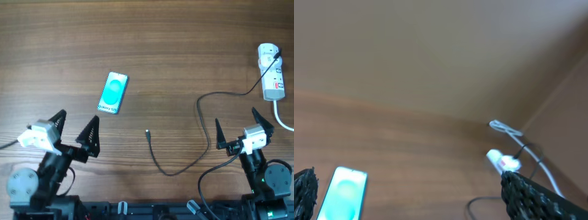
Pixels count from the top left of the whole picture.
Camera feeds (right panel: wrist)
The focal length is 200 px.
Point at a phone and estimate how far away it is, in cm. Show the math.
Location: (344, 192)
Endpoints: (326, 192), (363, 199)
Size in the image = √((363 - 326)² + (199 - 192)²) = 38 px
True size ≈ 7.1 cm
Distance from the camera = focal length × true size / size in the image = 200 × 7.1 / 38 = 37.4 cm
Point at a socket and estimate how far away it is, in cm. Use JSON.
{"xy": [500, 160], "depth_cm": 66.3}
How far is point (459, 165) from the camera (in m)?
0.609
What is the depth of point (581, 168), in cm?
79.4
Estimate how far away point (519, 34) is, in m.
0.714
